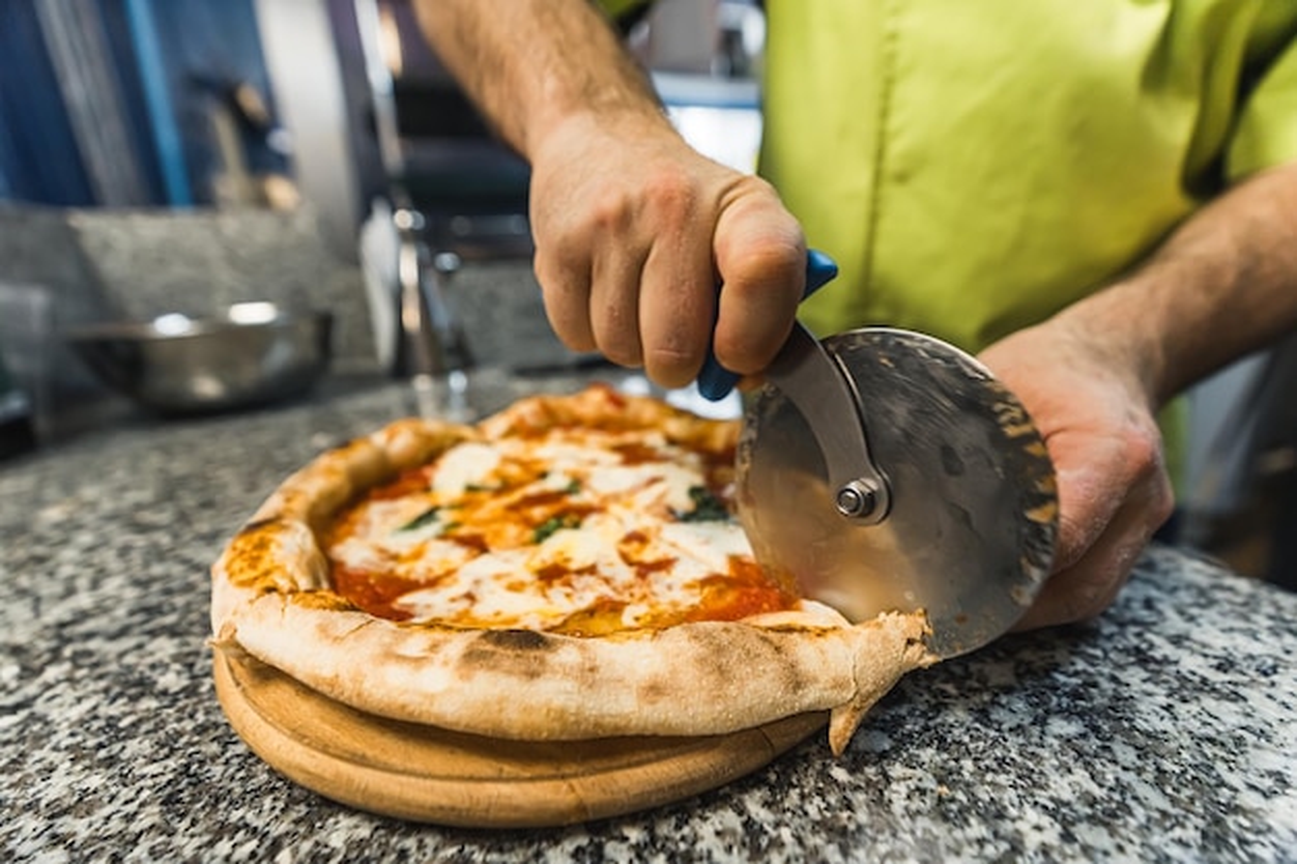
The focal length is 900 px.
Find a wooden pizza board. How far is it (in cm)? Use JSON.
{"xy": [475, 761], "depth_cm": 29.5}
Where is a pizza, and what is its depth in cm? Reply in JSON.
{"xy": [541, 585], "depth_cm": 40.0}
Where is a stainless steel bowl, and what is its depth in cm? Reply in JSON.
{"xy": [210, 357], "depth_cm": 86.9}
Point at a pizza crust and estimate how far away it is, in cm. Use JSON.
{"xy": [535, 664], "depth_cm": 29.9}
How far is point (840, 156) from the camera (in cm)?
54.2
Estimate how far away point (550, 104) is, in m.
0.43
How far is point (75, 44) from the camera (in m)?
1.04
